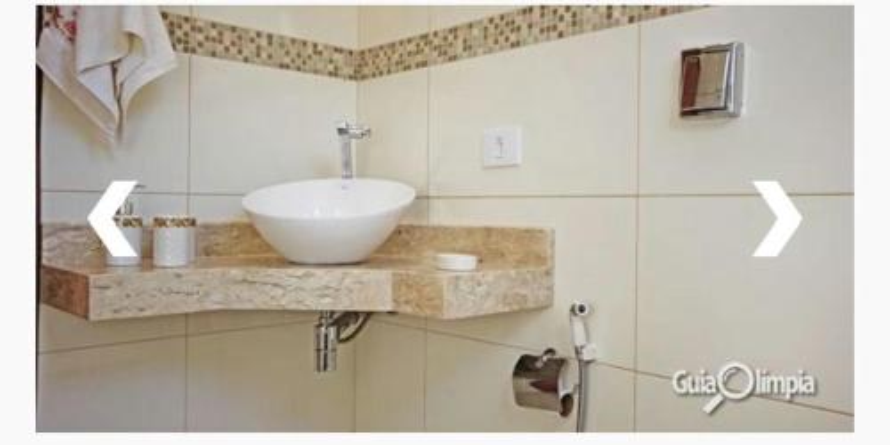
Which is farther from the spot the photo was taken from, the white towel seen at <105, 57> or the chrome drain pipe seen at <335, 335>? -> The chrome drain pipe, I'd say.
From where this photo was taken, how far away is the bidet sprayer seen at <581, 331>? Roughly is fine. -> It's roughly 220 centimeters from the lens.
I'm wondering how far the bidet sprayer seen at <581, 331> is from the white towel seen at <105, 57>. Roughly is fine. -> My estimate is 119 centimeters.
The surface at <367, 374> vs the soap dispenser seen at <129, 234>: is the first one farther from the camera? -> Yep
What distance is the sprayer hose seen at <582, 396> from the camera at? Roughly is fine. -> Approximately 221 centimeters.
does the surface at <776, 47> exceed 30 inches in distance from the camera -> Yep
